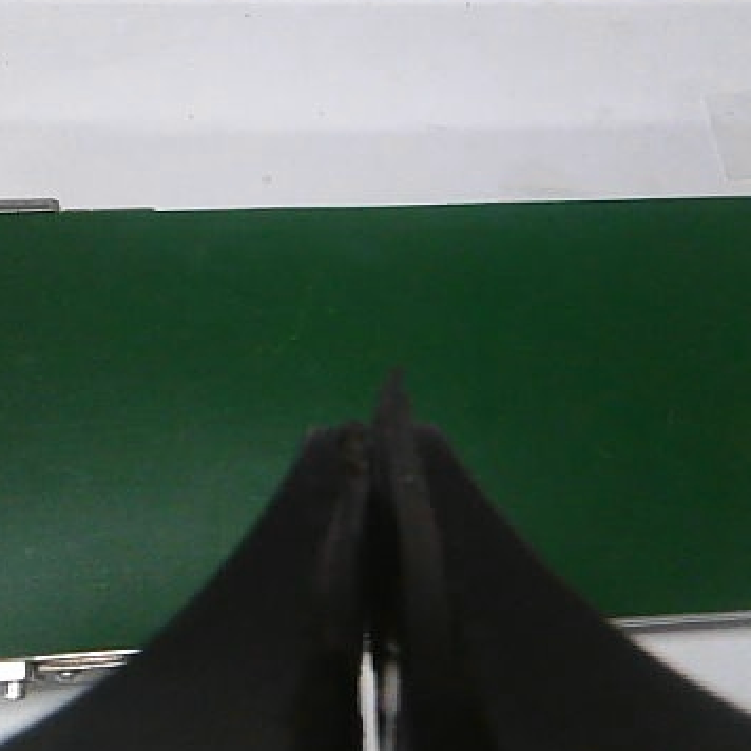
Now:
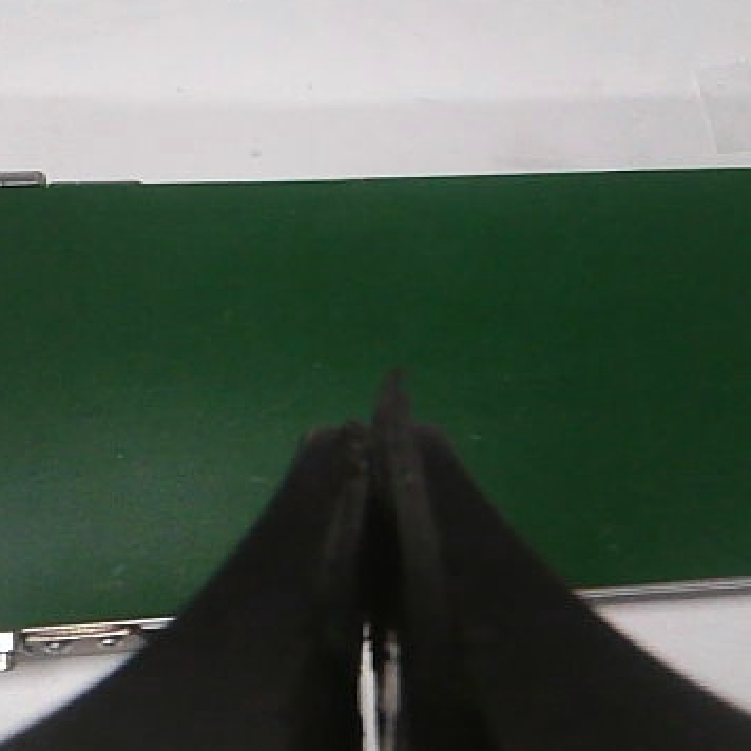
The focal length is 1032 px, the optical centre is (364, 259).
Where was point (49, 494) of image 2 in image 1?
[61, 521]
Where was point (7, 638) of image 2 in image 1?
[19, 666]
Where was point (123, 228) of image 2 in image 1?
[136, 255]
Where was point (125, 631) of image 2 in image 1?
hidden
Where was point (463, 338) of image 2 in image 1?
[474, 366]
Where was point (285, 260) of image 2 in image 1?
[297, 287]
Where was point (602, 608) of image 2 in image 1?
hidden
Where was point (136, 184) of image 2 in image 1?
[149, 211]
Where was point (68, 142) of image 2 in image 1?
[81, 168]
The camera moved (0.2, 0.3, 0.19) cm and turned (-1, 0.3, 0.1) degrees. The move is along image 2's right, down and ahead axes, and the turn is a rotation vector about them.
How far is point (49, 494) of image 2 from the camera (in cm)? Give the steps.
Match in image 1: (61, 521)
Lens distortion: small
With the camera's turn undone = (61, 521) rotated by (1, -0.3, -0.1) degrees = (57, 503)
Disparity in y = 503 - 494 = 9 px, too small to triangulate
Depth by eye ≈ 32.7 cm
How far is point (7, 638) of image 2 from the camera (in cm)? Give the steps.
Match in image 1: (19, 666)
Lens distortion: small
With the camera's turn undone = (19, 666) rotated by (1, -0.3, -0.1) degrees = (16, 647)
Disparity in x = 16 - 7 = 9 px, too small to triangulate
Depth by eye ≈ 30.7 cm
